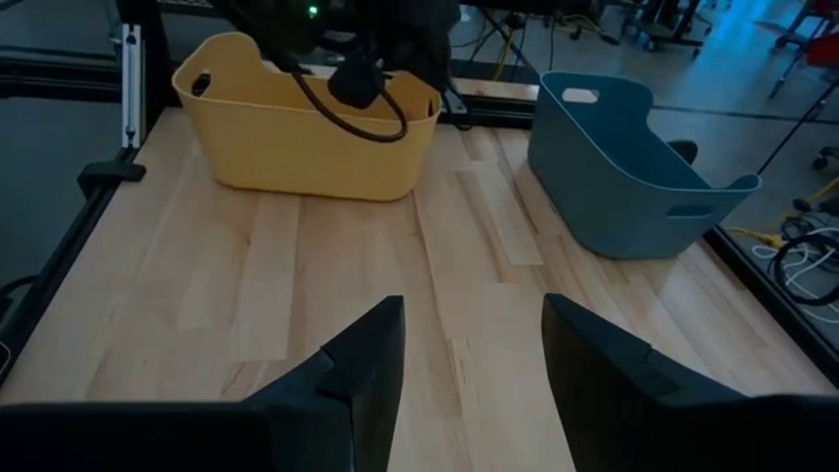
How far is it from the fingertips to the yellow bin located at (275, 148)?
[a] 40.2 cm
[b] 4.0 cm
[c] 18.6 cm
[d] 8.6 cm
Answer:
a
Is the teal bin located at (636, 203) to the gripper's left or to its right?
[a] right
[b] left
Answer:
a
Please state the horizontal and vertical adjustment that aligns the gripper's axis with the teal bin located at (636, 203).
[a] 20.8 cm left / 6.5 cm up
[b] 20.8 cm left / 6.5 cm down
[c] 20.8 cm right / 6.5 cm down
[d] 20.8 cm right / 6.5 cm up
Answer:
c
